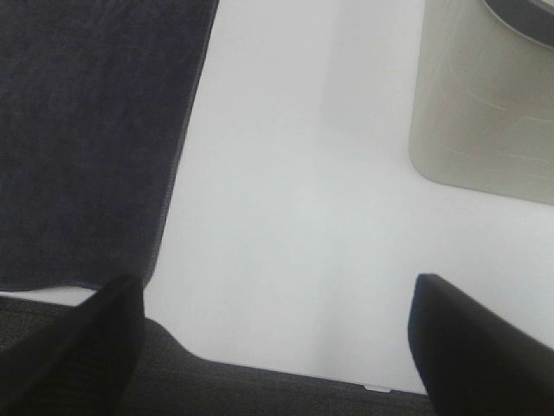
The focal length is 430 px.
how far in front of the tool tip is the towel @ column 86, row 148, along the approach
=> 29.2 centimetres
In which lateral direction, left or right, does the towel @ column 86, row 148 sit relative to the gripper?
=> left
